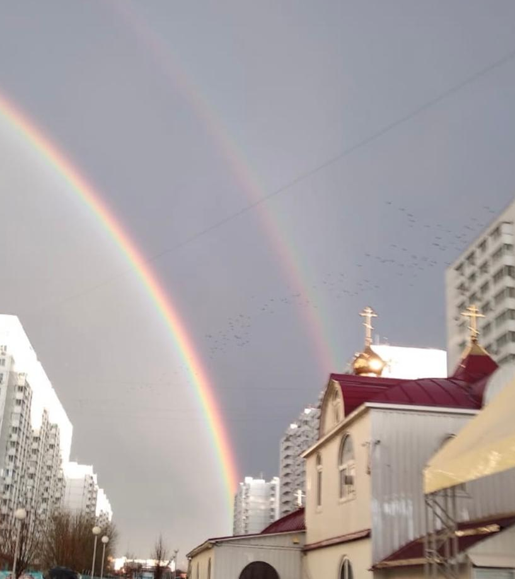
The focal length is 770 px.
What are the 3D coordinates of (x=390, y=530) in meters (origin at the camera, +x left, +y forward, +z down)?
(-2.80, 16.16, 5.09)

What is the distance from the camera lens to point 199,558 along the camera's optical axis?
91.0 feet

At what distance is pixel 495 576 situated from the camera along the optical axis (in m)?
12.1

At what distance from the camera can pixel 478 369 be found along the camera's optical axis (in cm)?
2226

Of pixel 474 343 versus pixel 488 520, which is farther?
pixel 474 343

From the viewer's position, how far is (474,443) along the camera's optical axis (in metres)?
9.82

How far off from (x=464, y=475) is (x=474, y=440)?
0.49 metres

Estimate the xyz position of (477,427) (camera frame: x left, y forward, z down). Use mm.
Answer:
(-3014, 10576, 1903)

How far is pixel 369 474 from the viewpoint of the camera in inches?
653

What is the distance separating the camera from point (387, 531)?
1612cm

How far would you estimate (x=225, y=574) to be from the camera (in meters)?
20.5

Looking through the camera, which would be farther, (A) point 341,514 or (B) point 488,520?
(A) point 341,514

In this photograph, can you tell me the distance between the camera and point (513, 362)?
62.0ft

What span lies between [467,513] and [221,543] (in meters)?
7.46

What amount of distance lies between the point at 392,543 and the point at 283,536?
6.01 metres

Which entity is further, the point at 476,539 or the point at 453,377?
the point at 453,377

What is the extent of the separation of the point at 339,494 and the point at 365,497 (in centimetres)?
231

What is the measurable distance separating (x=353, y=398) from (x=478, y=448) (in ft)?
36.8

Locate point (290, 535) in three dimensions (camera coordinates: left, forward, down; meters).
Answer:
(-0.94, 21.42, 6.92)

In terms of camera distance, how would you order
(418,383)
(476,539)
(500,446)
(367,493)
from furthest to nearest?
(418,383) > (367,493) > (476,539) > (500,446)

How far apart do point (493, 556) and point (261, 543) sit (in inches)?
402

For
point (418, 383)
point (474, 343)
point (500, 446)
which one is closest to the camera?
point (500, 446)

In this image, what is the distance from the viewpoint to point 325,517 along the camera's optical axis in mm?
19952
